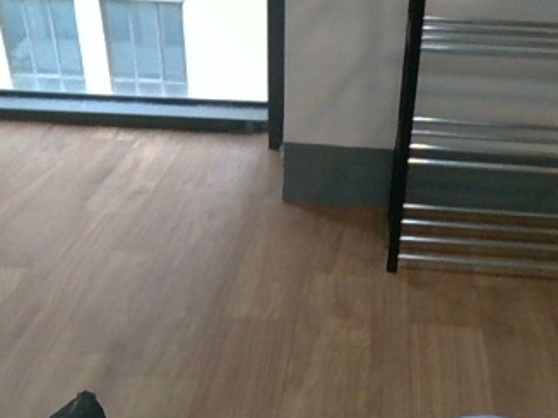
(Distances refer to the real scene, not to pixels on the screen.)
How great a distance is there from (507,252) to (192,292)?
53.6cm

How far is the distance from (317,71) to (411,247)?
0.346m

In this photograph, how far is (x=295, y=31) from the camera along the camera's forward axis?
1193 mm

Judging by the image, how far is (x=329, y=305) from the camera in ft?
3.236

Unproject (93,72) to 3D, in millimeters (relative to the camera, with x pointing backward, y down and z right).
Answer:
(-1894, -360, -494)

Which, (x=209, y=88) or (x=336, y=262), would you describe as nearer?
(x=336, y=262)

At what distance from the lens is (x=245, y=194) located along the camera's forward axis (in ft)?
4.391

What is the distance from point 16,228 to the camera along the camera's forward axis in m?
1.186

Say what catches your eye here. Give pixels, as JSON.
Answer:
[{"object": "shoe rack", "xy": [555, 36]}]

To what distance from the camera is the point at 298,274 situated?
1.063 meters

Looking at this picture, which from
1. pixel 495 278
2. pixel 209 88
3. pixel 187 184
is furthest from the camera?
pixel 209 88

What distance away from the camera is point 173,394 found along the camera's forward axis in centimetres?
80.9

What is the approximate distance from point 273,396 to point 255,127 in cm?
97.3

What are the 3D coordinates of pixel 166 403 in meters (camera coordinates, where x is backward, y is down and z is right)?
(-0.797, 0.230, -0.132)

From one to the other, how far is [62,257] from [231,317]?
12.65 inches

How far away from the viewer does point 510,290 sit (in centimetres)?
103.0

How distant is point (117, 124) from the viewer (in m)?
1.724
